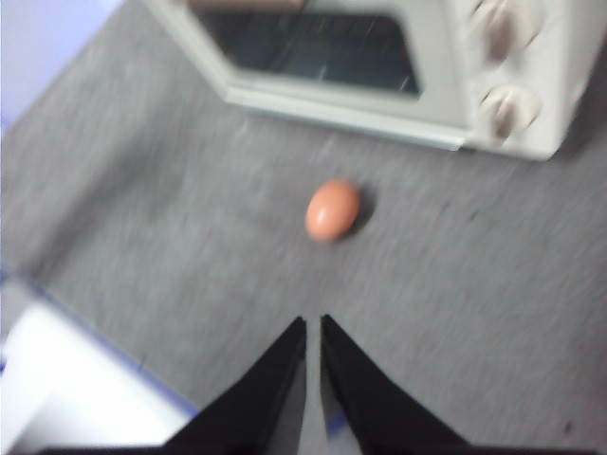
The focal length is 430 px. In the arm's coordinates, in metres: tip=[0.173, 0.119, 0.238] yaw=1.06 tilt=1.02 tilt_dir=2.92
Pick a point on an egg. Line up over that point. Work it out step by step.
Egg: at (334, 208)
Going straight down, the gripper lands at: (440, 435)
Error right in the image ≈ -0.056 m
Error up in the image ≈ 0.175 m
Image right, in the arm's axes = (cos(yaw), sin(yaw)) = (cos(1.06), sin(1.06)) = (0.489, 0.872)
Image up, in the arm's axes = (-sin(yaw), cos(yaw)) = (-0.872, 0.489)
Move = error right * image right + error up * image up = -0.056 * (0.489, 0.872) + 0.175 * (-0.872, 0.489) = (-0.180, 0.037) m
Goal = tip + move = (0.173, 0.119) + (-0.180, 0.037) = (-0.007, 0.156) m
Distance to move = sqrt((-0.180)^2 + 0.037^2) = 0.184 m
Already lined up (within 0.02 m)? 0.184 >= 0.02, so no
